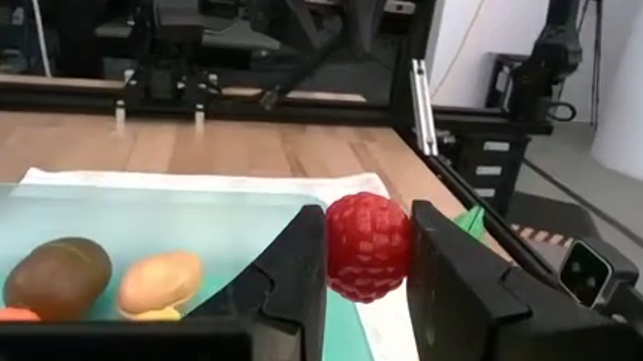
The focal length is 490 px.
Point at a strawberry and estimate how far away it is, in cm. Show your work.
Position in the image: (369, 223)
Edges: (367, 193), (372, 300)
Apparent size = sqrt((372 - 367)^2 + (300 - 193)^2) = 107 px
Physical size: about 2.2 cm
Distance = focal length * physical size / apparent size = 490 * 2.2 / 107 = 10.1 cm
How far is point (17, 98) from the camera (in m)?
0.654
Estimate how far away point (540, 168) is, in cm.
315.4
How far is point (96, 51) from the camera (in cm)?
96.5
